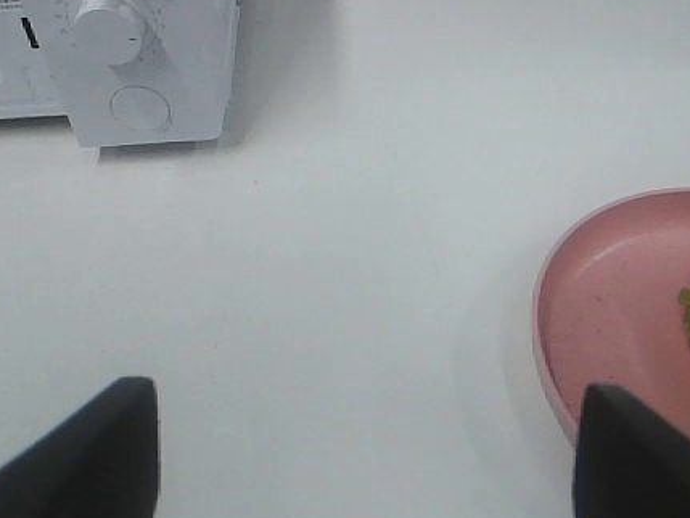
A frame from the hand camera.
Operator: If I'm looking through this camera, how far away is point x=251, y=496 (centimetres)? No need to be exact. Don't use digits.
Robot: Thirty-seven centimetres
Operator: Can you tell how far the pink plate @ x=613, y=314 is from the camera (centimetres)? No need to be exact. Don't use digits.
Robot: Forty-two centimetres
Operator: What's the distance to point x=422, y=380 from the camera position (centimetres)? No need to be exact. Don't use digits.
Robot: Forty centimetres
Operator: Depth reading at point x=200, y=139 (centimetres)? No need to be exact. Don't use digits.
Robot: Fifty-two centimetres
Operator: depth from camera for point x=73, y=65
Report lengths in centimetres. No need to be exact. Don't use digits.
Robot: Forty-seven centimetres
